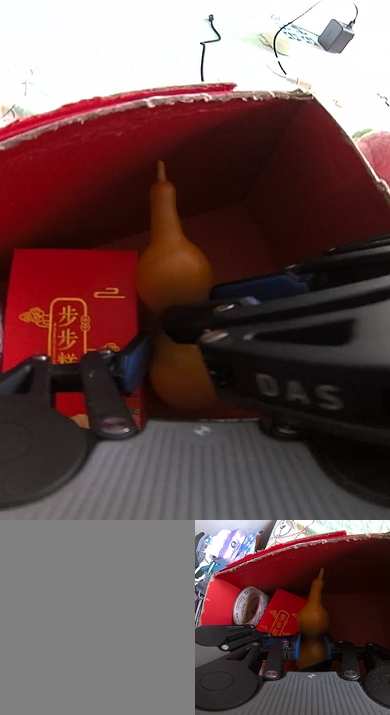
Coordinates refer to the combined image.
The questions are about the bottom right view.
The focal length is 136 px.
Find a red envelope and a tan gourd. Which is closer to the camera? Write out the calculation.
Red envelope: pixel (282, 614), depth ≈ 20.9 cm
Tan gourd: pixel (313, 617), depth ≈ 13.5 cm
Depths: 13.5 < 20.9
Answer: tan gourd
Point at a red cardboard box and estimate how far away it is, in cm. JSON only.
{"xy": [349, 565], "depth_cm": 14.4}
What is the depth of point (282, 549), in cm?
13.1
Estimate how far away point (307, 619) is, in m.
0.14
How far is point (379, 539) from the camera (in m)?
0.10
